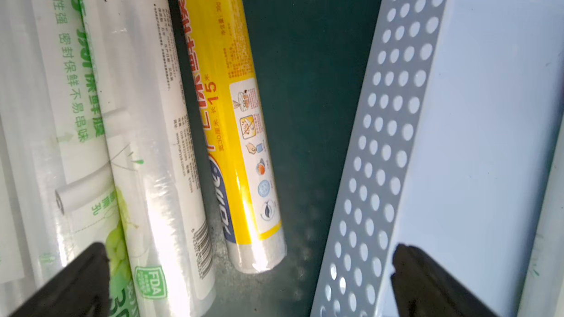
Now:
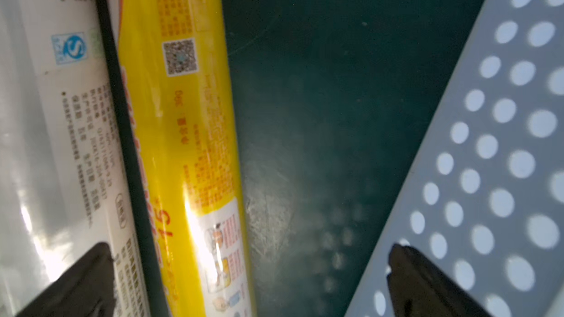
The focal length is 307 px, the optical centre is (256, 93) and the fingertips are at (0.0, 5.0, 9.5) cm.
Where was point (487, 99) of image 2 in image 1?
[396, 11]
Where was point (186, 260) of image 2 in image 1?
[228, 113]
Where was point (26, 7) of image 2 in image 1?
out of view
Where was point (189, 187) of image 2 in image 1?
[227, 63]
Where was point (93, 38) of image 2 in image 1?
out of view
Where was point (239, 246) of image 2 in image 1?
[259, 112]
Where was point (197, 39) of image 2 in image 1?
out of view
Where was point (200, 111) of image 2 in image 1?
[230, 16]
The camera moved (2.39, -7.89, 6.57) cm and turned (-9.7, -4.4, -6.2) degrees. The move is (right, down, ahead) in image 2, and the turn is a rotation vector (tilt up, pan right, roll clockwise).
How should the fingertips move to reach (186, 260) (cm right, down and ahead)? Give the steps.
Same point in image 1: (228, 113)
Lens distortion: small
With the camera's turn undone = (228, 113) rotated by (9.7, 4.4, 6.2) degrees = (252, 59)
Parallax in y = 59 - 260 = -201 px
Pixels from centre = 59 - 93 = -34 px
Depth = (focal length × move down - pixels from centre × move ahead) / parallax = (307 × (-7.89) - (-34) × 6.57) / (-201) = (-2422.23 - (-223.38)) / (-201) = -2198.85 / (-201) = 10.9 cm
Right of the camera ≈ -2.5 cm
Down from the camera ≈ 5.6 cm
Offset = (right, down, depth) - fingertips = (-2.5, 5.6, 10.9) - (0.0, 5.0, 9.5) = (-2.5, 0.6, 1.4) cm
Between the fingers? maybe
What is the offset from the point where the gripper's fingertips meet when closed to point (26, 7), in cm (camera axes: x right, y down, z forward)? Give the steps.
Same point in image 1: out of view, so can't triangulate
Depth by eye ≈ 8.8 cm
Right of the camera ≈ -6.6 cm
Down from the camera ≈ -2.3 cm
Offset = (right, down, depth) - fingertips = (-6.6, -2.3, 8.8) - (0.0, 5.0, 9.5) = (-6.6, -7.3, -0.7) cm
Between the fingers? no
